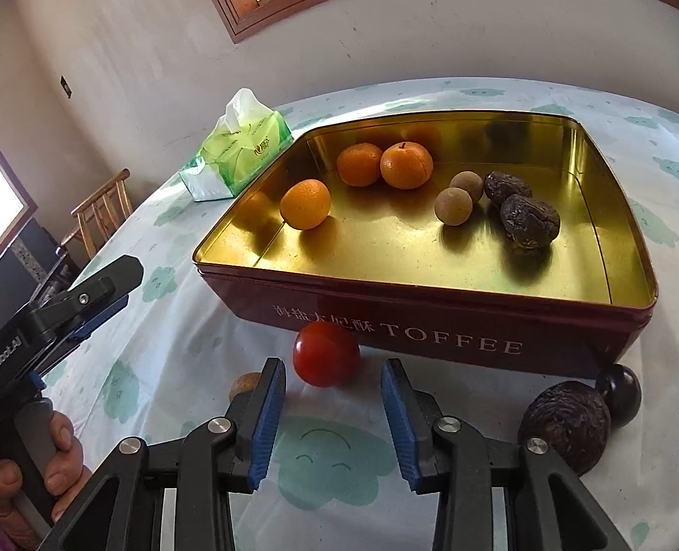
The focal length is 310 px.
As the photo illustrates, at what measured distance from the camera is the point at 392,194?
9.24 inches

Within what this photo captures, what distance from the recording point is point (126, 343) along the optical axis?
0.731 ft

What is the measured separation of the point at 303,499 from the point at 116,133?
2.159 m

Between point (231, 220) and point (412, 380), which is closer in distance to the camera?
point (412, 380)

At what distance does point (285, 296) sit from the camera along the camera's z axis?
14.5 centimetres

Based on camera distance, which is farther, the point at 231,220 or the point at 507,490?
the point at 231,220

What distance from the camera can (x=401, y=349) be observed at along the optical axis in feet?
0.460

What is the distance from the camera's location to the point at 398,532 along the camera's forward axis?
0.283ft

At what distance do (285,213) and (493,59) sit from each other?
1.823 ft

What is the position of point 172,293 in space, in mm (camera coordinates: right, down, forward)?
(-148, 15, 244)

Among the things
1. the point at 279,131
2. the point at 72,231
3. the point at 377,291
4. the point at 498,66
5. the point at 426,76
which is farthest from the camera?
the point at 72,231

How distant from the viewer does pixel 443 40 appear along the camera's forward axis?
1.501 ft

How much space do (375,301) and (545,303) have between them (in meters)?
0.063

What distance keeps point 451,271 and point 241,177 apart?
267 millimetres

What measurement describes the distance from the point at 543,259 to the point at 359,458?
0.144m

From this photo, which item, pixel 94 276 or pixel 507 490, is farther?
pixel 94 276

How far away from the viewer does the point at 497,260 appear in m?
0.161

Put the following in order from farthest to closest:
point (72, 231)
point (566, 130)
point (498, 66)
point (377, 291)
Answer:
point (72, 231) → point (498, 66) → point (566, 130) → point (377, 291)

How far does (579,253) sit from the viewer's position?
0.142 meters

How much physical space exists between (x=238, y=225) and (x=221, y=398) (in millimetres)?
116

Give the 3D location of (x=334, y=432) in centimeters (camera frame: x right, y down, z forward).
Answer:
(-0.2, 7.1, 12.6)

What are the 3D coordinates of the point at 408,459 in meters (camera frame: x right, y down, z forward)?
(0.019, 0.050, 0.071)

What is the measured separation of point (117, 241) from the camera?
42.2cm
